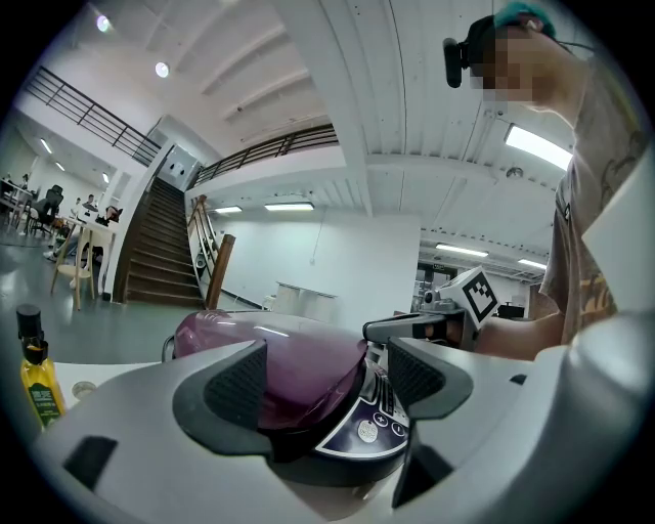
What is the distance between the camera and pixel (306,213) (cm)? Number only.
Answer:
341
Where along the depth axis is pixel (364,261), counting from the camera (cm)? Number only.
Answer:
275
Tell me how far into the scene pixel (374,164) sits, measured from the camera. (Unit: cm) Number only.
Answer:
167
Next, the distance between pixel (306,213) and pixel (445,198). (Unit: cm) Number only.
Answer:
275
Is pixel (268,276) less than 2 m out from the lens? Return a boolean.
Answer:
False
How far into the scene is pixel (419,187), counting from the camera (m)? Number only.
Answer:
2.01
